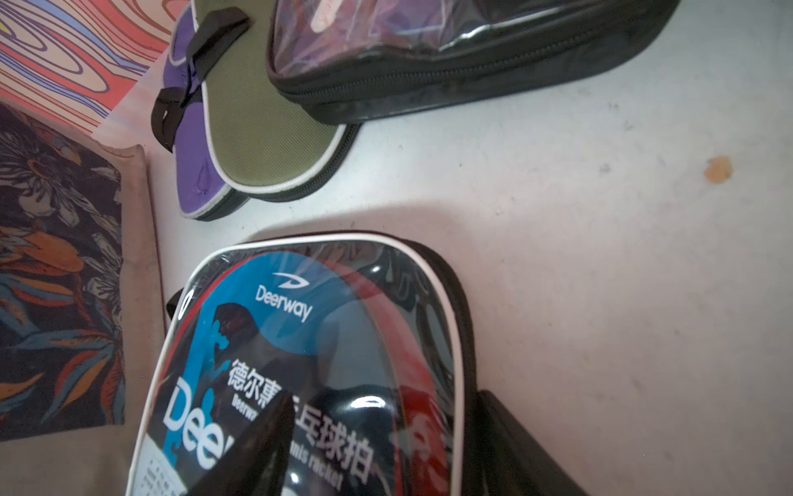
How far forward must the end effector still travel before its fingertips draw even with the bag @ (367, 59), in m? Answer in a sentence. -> For the fingertips to be even with the bag @ (367, 59), the arm must advance 0.064 m.
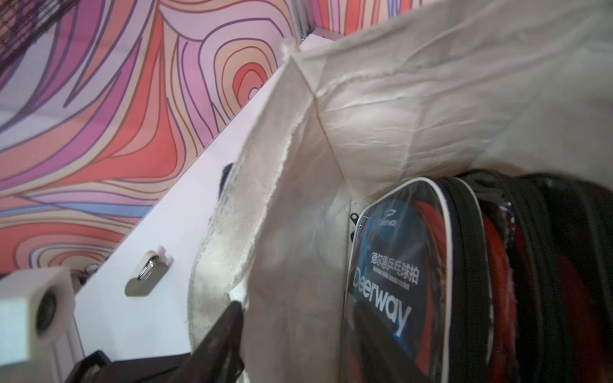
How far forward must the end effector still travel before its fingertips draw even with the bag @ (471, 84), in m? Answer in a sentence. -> For the fingertips to be even with the bag @ (471, 84), the arm must advance 0.063 m.
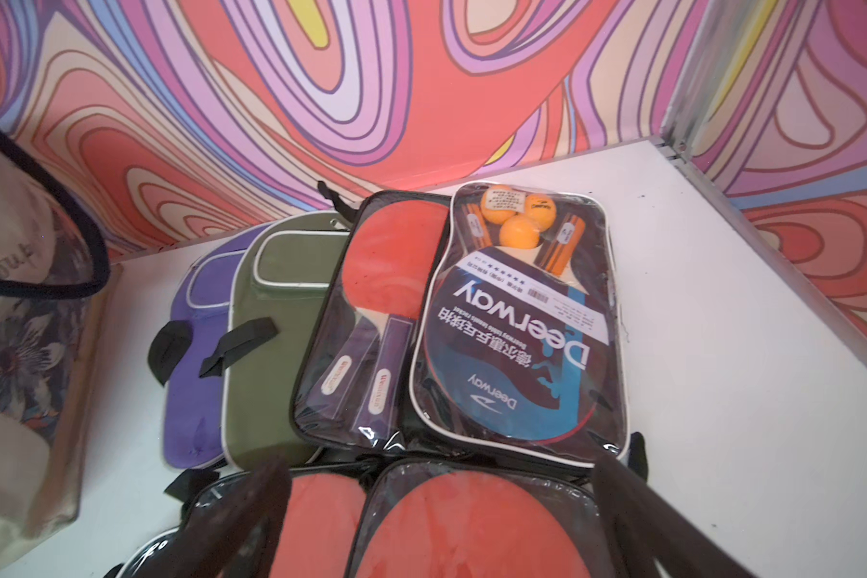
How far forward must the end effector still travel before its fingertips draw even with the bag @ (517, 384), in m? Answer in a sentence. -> For the fingertips to be even with the bag @ (517, 384), the arm must advance 0.130 m.
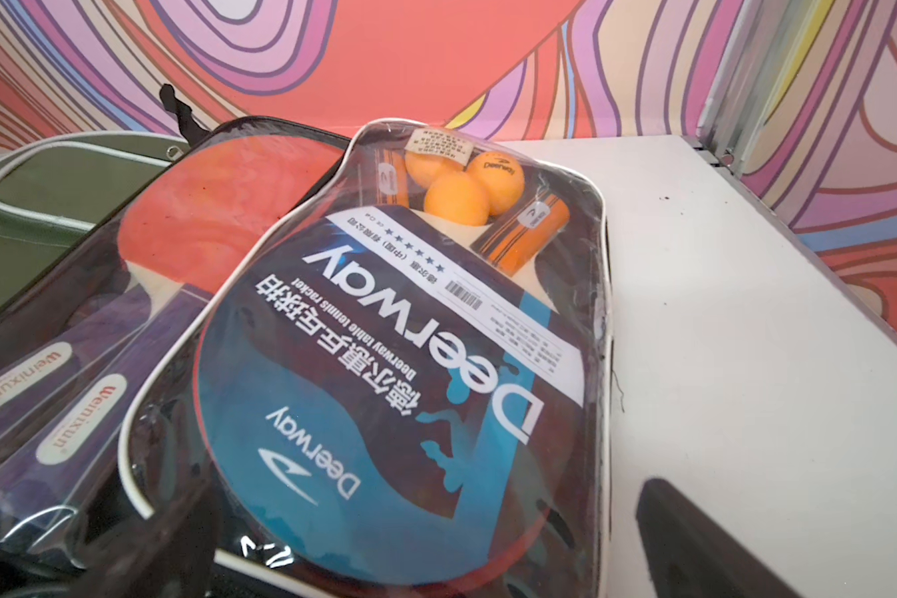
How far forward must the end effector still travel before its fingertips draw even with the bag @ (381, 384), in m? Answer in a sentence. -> For the fingertips to be even with the bag @ (381, 384), the arm must advance 0.069 m.
